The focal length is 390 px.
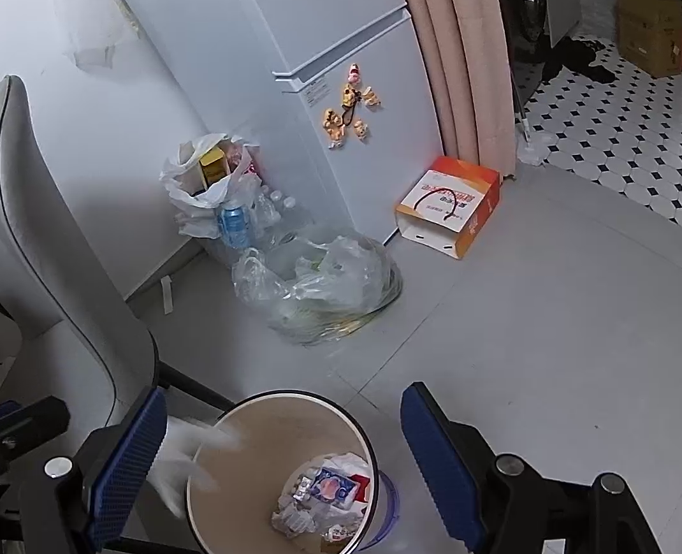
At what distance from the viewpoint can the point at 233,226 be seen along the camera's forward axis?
0.923 meters

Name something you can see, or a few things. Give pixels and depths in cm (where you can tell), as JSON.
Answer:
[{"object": "tissue", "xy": [187, 454]}, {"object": "blue snack wrapper", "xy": [333, 486], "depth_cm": 57.5}]

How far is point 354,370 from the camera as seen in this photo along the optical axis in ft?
3.035

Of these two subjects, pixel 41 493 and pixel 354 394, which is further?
pixel 354 394

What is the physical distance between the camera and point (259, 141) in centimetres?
96.1

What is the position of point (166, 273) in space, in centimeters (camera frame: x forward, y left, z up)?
(130.1, 62.1, 1.3)

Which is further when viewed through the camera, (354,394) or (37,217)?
(354,394)

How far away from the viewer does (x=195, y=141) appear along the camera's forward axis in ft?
3.486

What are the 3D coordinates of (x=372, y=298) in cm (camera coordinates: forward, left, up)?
(87.0, -7.1, -4.6)

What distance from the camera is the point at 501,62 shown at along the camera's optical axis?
828 mm

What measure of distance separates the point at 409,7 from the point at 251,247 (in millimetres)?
750

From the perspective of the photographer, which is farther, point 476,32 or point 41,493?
point 476,32

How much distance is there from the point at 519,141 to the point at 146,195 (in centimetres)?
128.4

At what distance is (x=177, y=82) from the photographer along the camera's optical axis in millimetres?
988

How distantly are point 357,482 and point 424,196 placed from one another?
0.765 m

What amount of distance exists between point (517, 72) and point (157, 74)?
4.725 feet

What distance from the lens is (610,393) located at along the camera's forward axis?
0.697 metres

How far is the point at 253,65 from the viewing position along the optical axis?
0.718 m
